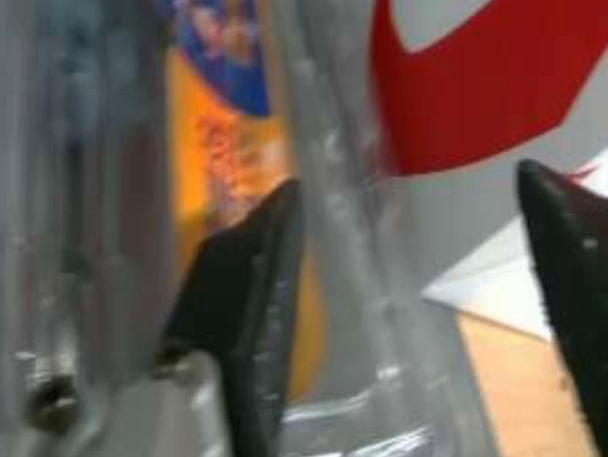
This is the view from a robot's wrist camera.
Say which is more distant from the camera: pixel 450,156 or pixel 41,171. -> Pixel 450,156 is deeper.
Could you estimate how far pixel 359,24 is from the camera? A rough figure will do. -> The depth is 30 cm.
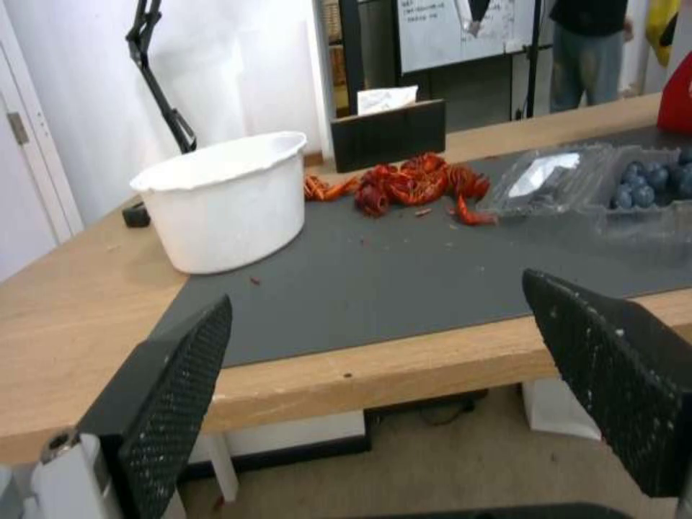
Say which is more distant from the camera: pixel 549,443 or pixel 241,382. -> Pixel 549,443 is deeper.
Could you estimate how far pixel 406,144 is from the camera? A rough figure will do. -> The depth is 70 cm.
